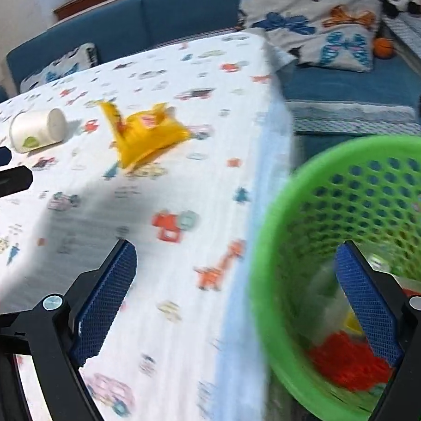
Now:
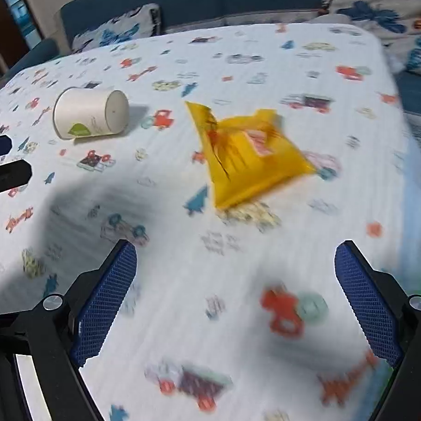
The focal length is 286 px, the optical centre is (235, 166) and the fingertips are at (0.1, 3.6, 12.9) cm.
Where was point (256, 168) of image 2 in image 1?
[146, 138]
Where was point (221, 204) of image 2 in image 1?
[126, 168]
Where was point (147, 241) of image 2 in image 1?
[79, 204]
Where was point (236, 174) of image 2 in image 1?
[133, 144]
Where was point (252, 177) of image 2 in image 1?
[144, 144]
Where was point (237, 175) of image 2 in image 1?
[134, 145]
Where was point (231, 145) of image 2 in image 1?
[131, 127]
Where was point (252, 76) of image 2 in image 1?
[156, 85]
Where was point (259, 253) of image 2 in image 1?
[151, 192]
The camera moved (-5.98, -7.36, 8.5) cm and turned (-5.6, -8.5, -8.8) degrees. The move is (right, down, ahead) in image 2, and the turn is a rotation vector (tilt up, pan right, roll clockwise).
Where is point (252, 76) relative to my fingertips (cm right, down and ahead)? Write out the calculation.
Match in image 1: (156, 85)
Lens distortion: too large to triangulate
Estimated depth ≈ 35.1 cm
Right of the camera ≈ 2.2 cm
Down from the camera ≈ -11.5 cm
Offset = (right, down, depth) - fingertips = (2.2, -11.5, 35.1) - (0.1, 3.6, 12.9) = (2.1, -15.1, 22.2) cm
Is that point where the fingertips would close? no
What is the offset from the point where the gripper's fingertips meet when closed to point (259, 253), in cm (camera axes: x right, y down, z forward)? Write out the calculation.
Match in image 1: (151, 192)
Lens distortion: small
Without the rotation = (151, 192) rotated by (5.6, 8.5, 8.8) degrees = (195, 154)
Shift in y = 154 - 253 = -99 px
Pixels from centre = 154 - 166 = -12 px
Depth = (focal length × move down - pixels from centre × move ahead) / shift = (286 × (-7.36) - (-12) × 8.5) / (-99) = (-2104.96 - (-102)) / (-99) = -2002.96 / (-99) = 20.2 cm
Right of the camera ≈ 1.7 cm
Down from the camera ≈ 6.3 cm
Offset = (right, down, depth) - fingertips = (1.7, 6.3, 20.2) - (0.1, 3.6, 12.9) = (1.6, 2.7, 7.3) cm
Is that point where the fingertips would close? no
